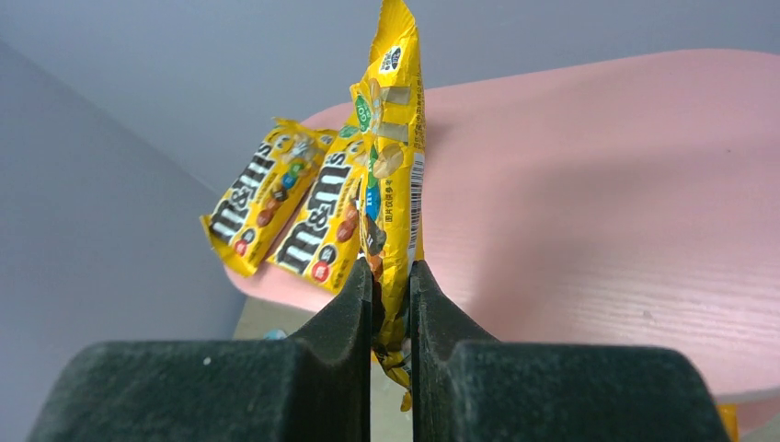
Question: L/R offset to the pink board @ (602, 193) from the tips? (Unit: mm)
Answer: right 98 mm

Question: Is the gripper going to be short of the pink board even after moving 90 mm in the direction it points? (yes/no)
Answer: no

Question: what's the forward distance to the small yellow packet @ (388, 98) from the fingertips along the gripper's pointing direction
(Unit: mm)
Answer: 24 mm

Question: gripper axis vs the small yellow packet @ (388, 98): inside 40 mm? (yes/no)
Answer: no

